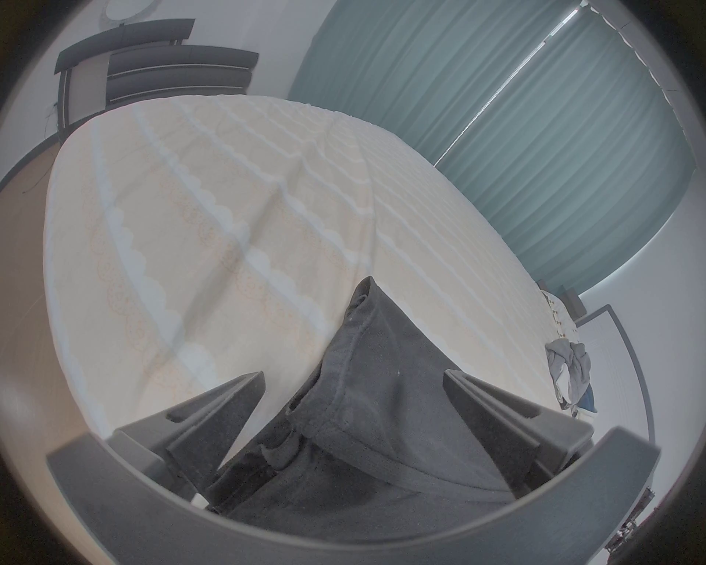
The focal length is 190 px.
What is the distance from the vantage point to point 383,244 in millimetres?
230

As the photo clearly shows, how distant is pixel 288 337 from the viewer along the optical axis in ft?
0.394

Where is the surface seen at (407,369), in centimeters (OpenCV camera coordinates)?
(4.4, 6.9, 14.0)

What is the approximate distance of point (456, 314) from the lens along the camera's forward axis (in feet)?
0.777

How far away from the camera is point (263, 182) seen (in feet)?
0.594

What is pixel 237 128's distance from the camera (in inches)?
8.76

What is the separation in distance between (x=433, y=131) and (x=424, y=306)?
1.529 m

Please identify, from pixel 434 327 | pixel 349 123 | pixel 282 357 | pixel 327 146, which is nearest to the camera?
pixel 282 357

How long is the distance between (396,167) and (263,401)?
1.870ft

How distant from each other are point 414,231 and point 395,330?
0.649ft

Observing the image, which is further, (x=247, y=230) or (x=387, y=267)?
(x=387, y=267)

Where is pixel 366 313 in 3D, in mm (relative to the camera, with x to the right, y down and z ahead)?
(11, 23, 145)

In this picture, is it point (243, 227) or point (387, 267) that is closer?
point (243, 227)

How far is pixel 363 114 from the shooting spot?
1.250m

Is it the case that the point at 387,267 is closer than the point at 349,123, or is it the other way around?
the point at 387,267

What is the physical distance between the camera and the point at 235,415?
0.201ft

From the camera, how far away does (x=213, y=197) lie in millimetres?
140

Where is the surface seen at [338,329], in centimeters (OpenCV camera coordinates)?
(-0.9, 3.5, 13.9)

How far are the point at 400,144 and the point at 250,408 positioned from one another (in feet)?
3.663

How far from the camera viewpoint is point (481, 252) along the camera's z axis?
460mm

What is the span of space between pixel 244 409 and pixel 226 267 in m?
0.093

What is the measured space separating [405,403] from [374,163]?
1.477ft

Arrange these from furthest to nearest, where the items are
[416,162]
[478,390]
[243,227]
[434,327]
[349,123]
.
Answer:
[416,162] → [349,123] → [434,327] → [243,227] → [478,390]
